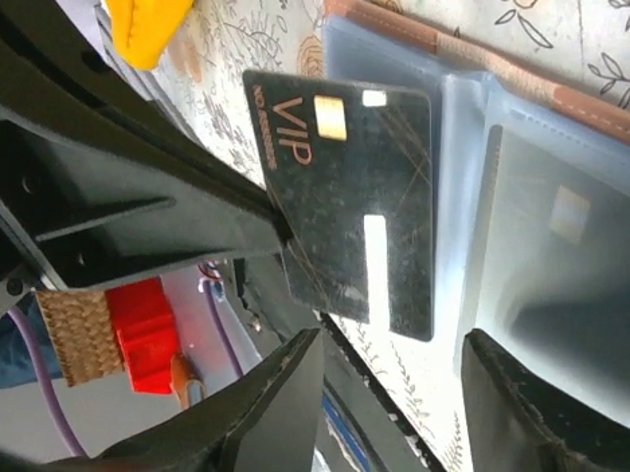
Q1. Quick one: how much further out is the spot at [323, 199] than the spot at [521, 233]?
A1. approximately 4.2 centimeters

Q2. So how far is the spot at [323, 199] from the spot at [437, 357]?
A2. approximately 7.6 centimeters

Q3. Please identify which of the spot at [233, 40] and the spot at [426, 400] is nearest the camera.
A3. the spot at [426, 400]

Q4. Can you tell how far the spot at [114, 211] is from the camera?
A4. approximately 19.4 centimeters

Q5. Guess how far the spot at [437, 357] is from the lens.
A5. approximately 20.3 centimeters

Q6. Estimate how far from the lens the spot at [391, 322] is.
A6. approximately 18.5 centimeters

